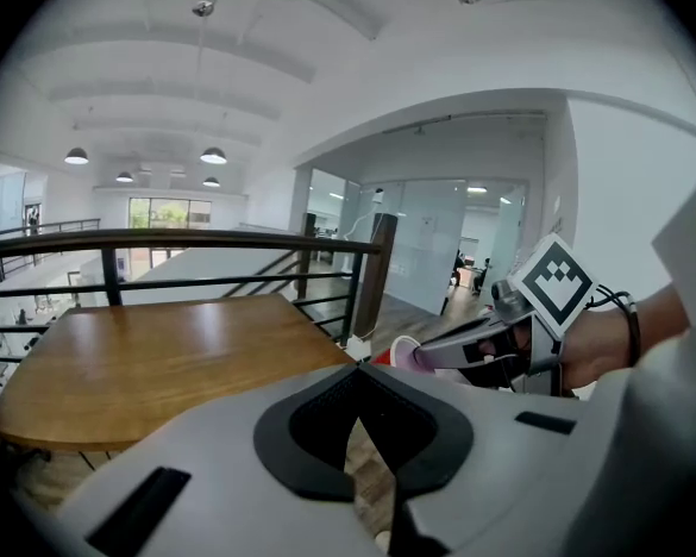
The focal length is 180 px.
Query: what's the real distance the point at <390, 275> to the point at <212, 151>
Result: About 4.32 m.
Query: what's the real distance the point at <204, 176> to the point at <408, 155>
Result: About 5.90 m.
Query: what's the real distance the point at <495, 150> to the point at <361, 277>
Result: About 3.52 m.
